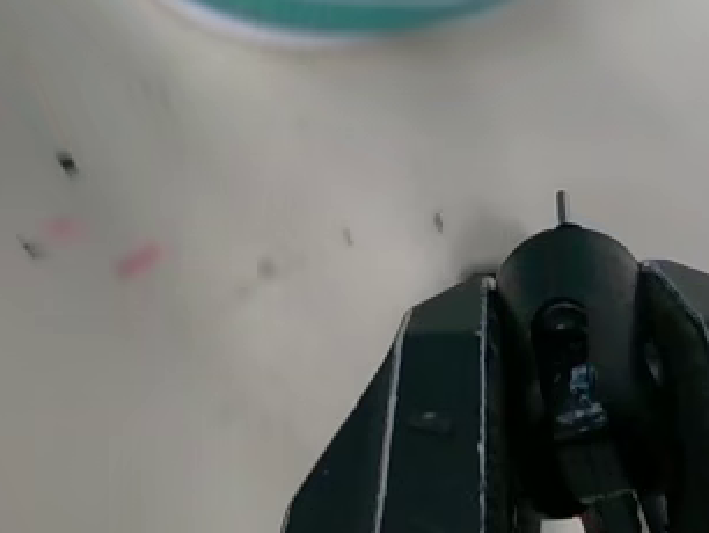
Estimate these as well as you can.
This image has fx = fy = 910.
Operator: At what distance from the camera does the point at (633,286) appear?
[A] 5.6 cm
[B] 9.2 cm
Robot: B
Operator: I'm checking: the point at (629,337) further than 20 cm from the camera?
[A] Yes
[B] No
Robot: B
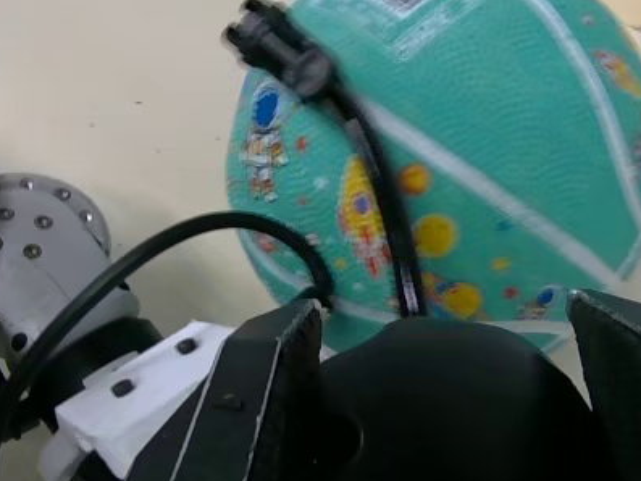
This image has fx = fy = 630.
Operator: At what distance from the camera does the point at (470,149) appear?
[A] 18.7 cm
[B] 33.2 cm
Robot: A
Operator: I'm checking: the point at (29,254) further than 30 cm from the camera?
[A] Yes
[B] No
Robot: B
